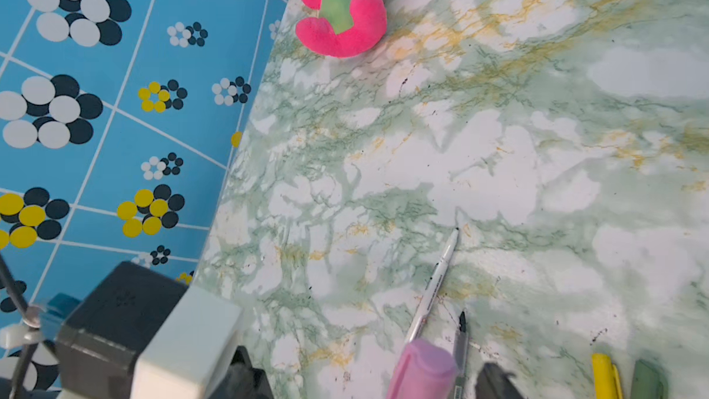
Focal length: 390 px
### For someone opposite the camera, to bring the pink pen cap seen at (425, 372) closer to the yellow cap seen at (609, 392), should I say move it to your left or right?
left

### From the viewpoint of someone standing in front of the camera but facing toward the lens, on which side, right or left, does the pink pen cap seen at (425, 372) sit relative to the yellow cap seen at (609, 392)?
right

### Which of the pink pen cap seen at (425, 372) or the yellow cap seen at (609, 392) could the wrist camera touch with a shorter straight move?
the pink pen cap

